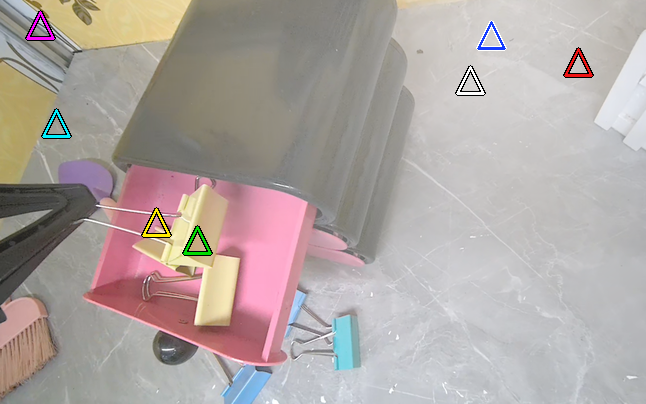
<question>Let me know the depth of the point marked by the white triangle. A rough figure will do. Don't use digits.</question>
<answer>four hundred twenty-five millimetres</answer>
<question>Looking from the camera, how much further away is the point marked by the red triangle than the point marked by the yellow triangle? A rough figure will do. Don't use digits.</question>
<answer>fifty millimetres</answer>
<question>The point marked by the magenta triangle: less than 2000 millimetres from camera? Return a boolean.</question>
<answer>true</answer>
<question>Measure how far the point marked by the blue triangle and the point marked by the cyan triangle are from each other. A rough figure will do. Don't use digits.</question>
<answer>seven hundred twenty-eight millimetres</answer>
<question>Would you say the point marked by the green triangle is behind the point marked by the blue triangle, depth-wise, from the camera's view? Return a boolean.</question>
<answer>false</answer>
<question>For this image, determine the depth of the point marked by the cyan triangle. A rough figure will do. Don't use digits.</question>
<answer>six hundred eighty-four millimetres</answer>
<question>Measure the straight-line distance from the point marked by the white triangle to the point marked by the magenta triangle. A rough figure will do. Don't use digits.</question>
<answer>seven hundred eighty-one millimetres</answer>
